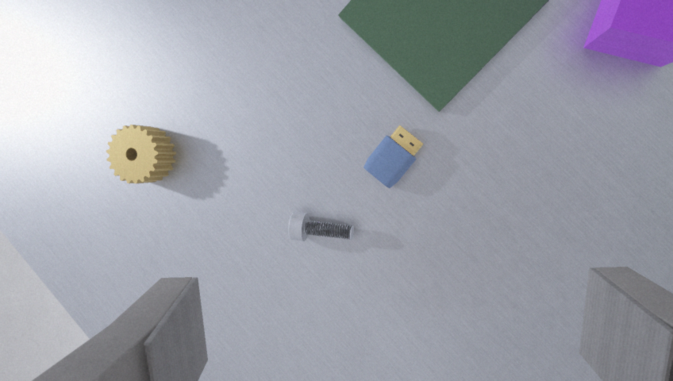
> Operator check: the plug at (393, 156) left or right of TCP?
right
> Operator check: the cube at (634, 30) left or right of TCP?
right
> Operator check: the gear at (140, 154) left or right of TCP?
left
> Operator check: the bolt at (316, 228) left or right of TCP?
left
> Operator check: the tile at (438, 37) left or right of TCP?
right
